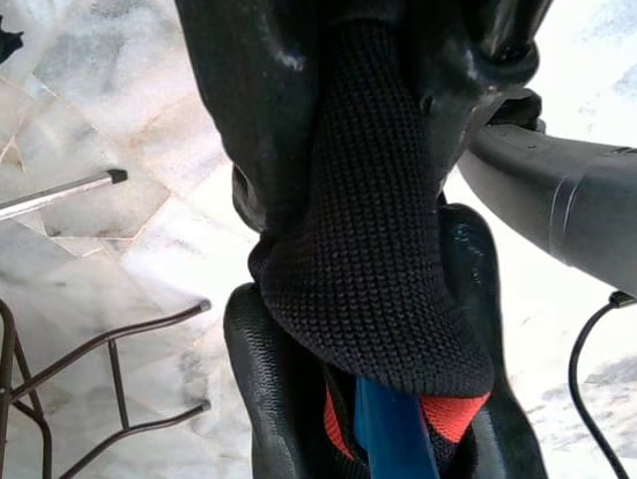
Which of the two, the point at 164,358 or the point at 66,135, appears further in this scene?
the point at 164,358

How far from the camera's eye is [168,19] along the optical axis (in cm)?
76.6

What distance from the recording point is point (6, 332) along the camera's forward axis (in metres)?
0.910

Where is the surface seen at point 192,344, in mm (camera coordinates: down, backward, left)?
(265, -1164, 320)

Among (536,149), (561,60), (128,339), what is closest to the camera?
(536,149)

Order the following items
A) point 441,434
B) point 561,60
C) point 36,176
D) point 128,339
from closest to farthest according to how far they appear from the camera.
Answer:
1. point 441,434
2. point 561,60
3. point 36,176
4. point 128,339

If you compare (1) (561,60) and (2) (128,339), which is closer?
(1) (561,60)

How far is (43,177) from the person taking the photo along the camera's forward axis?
922mm

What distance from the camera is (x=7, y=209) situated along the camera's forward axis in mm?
774

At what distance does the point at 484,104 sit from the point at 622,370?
1.328 metres

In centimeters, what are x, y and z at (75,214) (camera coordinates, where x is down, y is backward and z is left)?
(-5.2, -96.1, 50.8)

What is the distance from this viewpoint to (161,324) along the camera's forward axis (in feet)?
3.335

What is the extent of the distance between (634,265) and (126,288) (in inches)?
40.60

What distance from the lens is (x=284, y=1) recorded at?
0.060 meters

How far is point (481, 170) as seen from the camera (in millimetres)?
357

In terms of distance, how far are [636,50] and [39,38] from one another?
3.279 feet

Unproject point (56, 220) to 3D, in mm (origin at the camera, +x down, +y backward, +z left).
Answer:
(-40, -972, 556)

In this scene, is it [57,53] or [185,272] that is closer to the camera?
[57,53]

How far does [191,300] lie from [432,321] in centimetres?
107.4

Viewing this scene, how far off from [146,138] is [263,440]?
2.858 ft

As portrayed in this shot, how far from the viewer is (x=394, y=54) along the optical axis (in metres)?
0.058

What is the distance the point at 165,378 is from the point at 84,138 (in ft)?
2.225

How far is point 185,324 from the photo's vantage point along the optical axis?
112.7cm
